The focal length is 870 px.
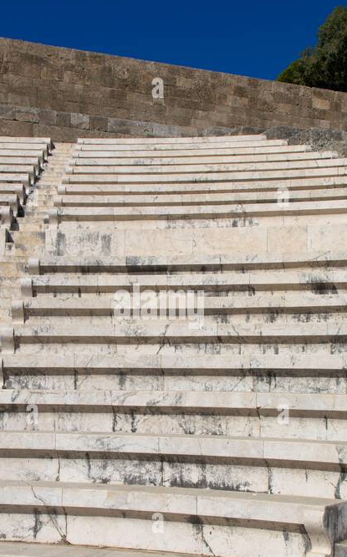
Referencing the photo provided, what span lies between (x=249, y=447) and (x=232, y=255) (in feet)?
10.3

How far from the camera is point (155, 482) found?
18.4 feet

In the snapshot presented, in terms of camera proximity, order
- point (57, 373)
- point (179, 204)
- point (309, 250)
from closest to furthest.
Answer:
point (57, 373), point (309, 250), point (179, 204)

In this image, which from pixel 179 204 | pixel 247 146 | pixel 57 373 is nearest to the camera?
pixel 57 373

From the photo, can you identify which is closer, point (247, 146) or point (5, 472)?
point (5, 472)

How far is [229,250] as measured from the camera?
8.67m

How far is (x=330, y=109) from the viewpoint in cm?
1886

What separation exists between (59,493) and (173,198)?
19.5ft

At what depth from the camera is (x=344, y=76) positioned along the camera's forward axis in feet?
118

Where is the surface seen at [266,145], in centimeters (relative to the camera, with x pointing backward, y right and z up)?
(-1481, 155, 222)

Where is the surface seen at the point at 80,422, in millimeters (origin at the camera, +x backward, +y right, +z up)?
(-6190, -669, -1039)

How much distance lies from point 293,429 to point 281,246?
3160 mm

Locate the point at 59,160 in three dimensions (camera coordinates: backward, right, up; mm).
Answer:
(-13850, -1795, 1843)

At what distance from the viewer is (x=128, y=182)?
39.3ft

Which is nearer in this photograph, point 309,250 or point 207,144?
point 309,250

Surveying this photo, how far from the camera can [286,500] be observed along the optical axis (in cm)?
486

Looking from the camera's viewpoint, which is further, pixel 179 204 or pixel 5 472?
pixel 179 204

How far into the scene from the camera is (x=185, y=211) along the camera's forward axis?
33.5 feet

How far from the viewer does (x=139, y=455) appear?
18.5 ft

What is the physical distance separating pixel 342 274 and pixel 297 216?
3.02 metres

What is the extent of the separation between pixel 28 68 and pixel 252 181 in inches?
256

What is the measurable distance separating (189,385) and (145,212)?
4.23 meters

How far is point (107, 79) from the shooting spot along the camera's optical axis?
16901mm
